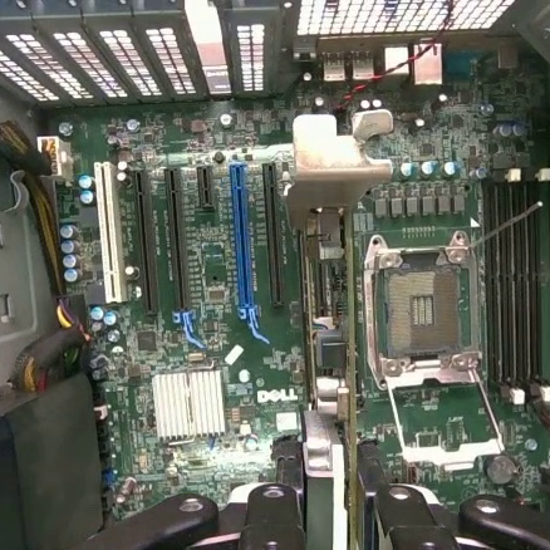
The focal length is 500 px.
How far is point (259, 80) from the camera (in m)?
0.287
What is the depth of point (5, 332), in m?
0.255
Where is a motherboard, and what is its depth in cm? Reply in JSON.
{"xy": [217, 304], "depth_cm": 32.1}
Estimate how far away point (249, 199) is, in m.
0.315
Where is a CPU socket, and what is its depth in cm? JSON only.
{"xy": [421, 289], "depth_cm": 32.7}
